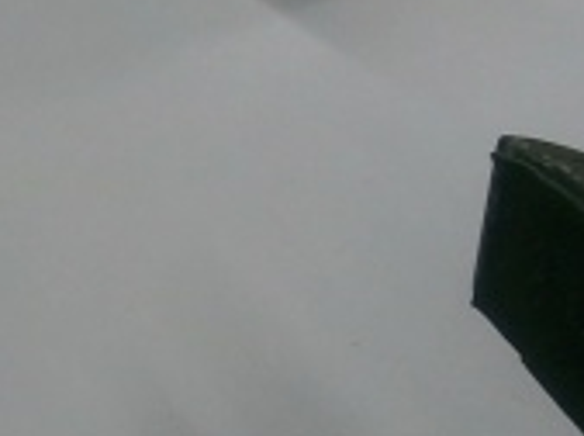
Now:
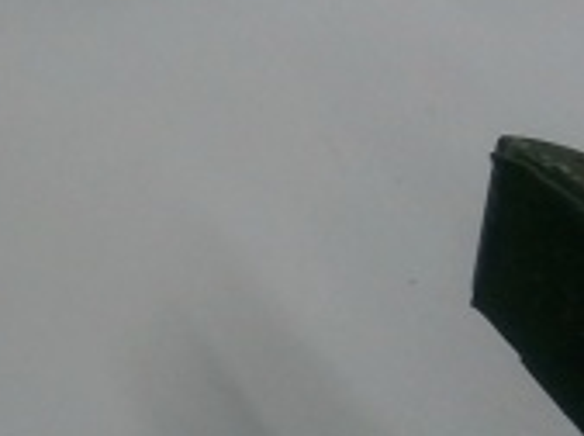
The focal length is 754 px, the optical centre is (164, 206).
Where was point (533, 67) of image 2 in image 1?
[459, 139]
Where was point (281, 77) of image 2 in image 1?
[231, 158]
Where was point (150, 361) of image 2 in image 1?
[115, 432]
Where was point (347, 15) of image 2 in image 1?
[289, 98]
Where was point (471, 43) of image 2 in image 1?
[403, 119]
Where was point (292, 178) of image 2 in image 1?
[242, 252]
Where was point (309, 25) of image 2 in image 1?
[255, 109]
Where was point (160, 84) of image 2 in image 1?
[119, 169]
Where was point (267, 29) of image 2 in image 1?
[217, 113]
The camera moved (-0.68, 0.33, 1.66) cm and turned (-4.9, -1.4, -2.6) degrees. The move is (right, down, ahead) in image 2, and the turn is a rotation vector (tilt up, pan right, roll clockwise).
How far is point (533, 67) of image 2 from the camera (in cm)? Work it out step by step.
Match in image 1: (459, 139)
Lens distortion: small
Without the rotation = (459, 139) rotated by (4.9, 1.4, 2.6) degrees = (488, 87)
Disparity in x = 488 − 533 = -45 px
Pixels from centre = 488 − 164 = 324 px
Depth = (focal length × move right − pixels from centre × move ahead) ÷ disparity = (754 × (-0.68) − 324 × 1.66) ÷ (-45) = (-512.72 − 537.84) ÷ (-45) = -1050.56 ÷ (-45) = 23.3 cm
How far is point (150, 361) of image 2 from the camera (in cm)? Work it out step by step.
Match in image 1: (115, 432)
Lens distortion: small
Without the rotation = (115, 432) rotated by (4.9, 1.4, 2.6) degrees = (126, 361)
Disparity in x = 126 − 150 = -24 px
Pixels from centre = 126 − 164 = -38 px
Depth = (focal length × move right − pixels from centre × move ahead) ÷ disparity = (754 × (-0.68) − (-38) × 1.66) ÷ (-24) = (-512.72 − (-63.08)) ÷ (-24) = -449.64 ÷ (-24) = 18.7 cm
